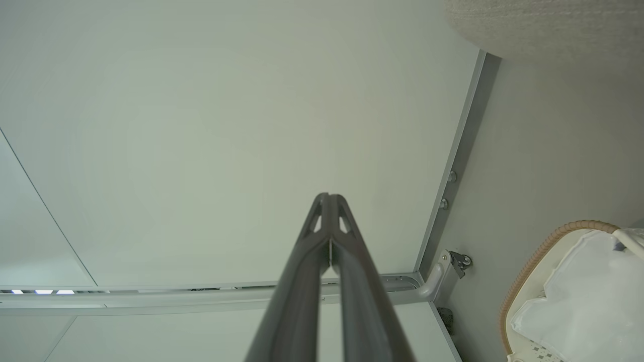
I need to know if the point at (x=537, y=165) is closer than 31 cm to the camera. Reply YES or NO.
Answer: NO
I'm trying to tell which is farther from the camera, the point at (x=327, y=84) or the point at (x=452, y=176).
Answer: the point at (x=452, y=176)
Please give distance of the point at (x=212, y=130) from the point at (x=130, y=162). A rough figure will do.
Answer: ~23 cm
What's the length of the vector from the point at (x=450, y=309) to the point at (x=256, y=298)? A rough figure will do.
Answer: ~66 cm
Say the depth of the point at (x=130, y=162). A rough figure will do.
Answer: ~61 cm
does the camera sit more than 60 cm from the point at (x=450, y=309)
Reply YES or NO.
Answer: YES
